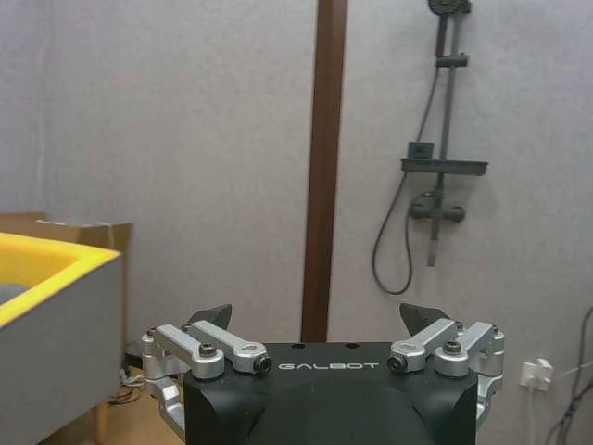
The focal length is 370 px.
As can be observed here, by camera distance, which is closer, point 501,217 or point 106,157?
point 501,217

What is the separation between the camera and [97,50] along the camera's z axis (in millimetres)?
1850

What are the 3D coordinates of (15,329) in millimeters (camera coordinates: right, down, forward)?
(-791, 285, 1018)

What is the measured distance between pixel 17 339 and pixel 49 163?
134.4 cm

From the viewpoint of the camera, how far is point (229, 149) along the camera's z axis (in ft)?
5.33

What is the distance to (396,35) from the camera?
4.429ft

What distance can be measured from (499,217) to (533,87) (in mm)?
449

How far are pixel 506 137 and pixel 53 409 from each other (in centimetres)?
175.8

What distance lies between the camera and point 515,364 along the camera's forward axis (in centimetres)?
132.3

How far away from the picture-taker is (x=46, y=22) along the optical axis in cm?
194.2

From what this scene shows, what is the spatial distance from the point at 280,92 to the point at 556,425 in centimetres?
162.0

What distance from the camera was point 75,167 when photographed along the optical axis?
1.96 metres

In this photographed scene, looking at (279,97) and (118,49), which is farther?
(118,49)

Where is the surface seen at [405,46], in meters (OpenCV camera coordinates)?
(0.398, -0.669, 1.344)

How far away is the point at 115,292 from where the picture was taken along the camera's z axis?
1298 millimetres

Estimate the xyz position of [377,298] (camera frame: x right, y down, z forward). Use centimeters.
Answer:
(32.0, 28.4, 146.5)

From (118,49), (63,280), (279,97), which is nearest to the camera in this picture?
(63,280)

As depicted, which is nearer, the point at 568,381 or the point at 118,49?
the point at 568,381

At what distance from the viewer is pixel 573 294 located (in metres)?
1.25

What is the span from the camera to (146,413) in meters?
1.59

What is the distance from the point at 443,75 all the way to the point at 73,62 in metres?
1.84

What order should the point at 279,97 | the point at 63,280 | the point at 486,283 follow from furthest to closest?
the point at 279,97 > the point at 486,283 > the point at 63,280

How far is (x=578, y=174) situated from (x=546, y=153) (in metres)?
0.12
